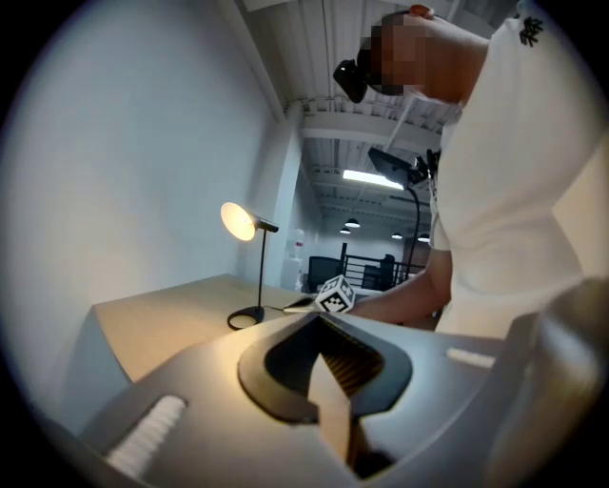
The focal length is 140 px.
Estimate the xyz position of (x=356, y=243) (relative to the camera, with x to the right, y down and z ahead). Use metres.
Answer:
(1.461, 0.011, 4.180)

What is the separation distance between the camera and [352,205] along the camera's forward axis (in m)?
3.95

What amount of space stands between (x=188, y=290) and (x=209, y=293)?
0.402ft

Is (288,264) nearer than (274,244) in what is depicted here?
No

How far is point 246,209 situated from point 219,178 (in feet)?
1.37

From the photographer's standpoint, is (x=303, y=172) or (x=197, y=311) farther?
(x=303, y=172)

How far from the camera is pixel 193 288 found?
693 mm

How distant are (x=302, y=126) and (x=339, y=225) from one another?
3130 mm

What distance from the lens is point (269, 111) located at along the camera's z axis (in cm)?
116.9

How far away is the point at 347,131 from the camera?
1410mm

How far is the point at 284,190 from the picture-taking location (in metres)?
1.47

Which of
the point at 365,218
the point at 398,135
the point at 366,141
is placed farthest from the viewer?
the point at 365,218

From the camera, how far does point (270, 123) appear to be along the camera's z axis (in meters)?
1.26

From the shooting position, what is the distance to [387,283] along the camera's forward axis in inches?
103.33

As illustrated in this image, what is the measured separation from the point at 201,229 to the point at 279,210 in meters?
0.77

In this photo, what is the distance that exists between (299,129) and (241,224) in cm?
169.6

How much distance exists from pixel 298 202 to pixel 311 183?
0.76 m

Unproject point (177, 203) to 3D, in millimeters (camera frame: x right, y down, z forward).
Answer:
(-692, -211, 598)

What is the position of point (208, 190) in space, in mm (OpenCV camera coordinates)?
(-639, -344, 795)

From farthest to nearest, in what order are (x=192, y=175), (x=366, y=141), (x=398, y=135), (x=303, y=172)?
(x=303, y=172)
(x=366, y=141)
(x=398, y=135)
(x=192, y=175)

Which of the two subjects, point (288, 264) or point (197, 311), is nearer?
point (197, 311)

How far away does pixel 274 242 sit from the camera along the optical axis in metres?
1.44

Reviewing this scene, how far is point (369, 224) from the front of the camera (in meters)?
4.14
